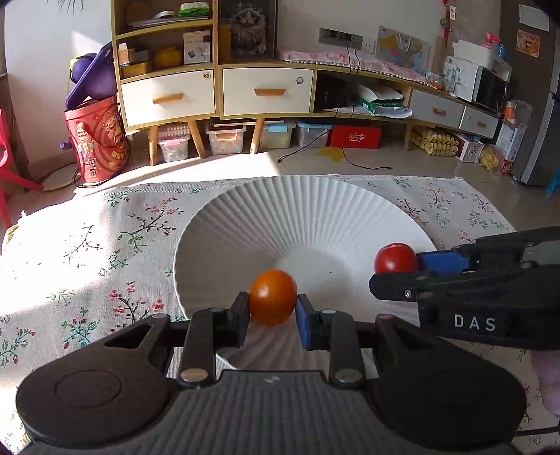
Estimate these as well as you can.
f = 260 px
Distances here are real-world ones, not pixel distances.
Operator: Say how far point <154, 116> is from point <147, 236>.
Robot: About 85 cm
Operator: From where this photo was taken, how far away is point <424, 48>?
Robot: About 107 cm
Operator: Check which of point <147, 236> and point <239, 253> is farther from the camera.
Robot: Point <147, 236>
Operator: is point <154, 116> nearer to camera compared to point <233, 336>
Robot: No
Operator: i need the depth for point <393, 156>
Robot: About 122 cm
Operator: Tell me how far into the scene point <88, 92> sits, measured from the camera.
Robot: About 74 cm
